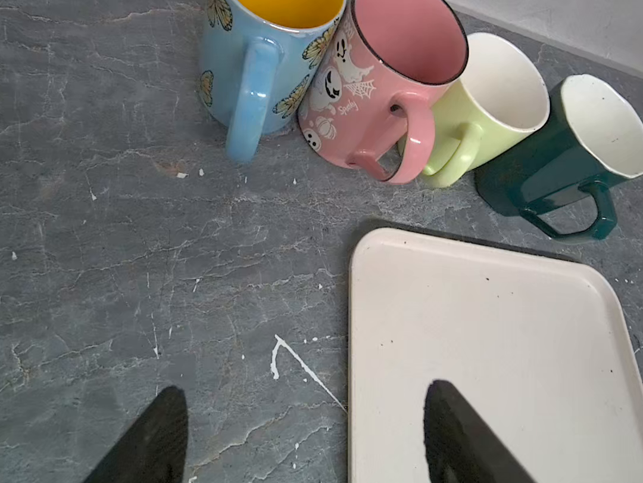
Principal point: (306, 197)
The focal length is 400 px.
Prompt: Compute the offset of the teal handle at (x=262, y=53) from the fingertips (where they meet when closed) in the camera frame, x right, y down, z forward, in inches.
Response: (-1.0, -4.7, 5.2)

